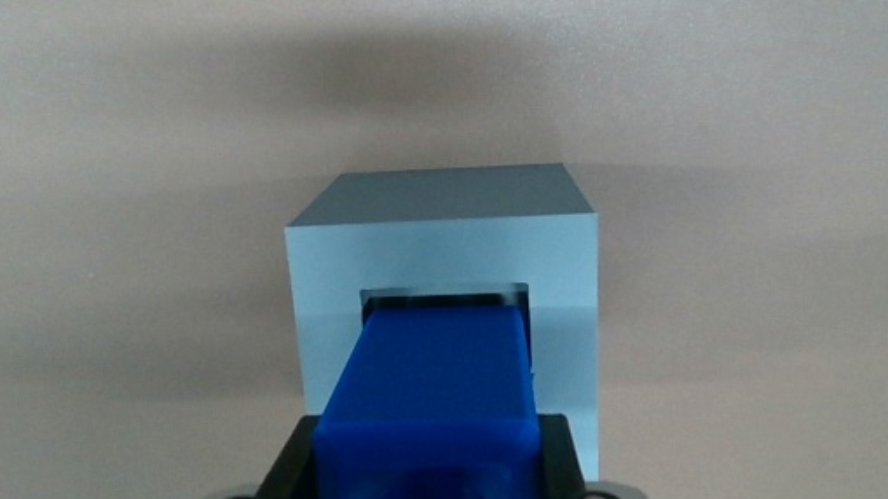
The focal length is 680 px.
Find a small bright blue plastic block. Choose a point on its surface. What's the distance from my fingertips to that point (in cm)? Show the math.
Where the fingertips would meet: at (438, 431), depth ~ 15.5 cm
Small bright blue plastic block: at (428, 430), depth ~ 13.0 cm
Ahead = object depth - fingertip depth = 13.0 - 15.5 = -2.5 cm
Right of the fingertips ~ 0.0 cm
Down from the fingertips ~ -0.9 cm
Straight-line distance = sqrt(ahead**2 + right**2 + down**2) = sqrt((-2.5)**2 + 0.0**2 + (-0.9)**2) = 2.7 cm
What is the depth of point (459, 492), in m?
0.13
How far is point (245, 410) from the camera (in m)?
0.29
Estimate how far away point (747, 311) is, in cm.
28.5
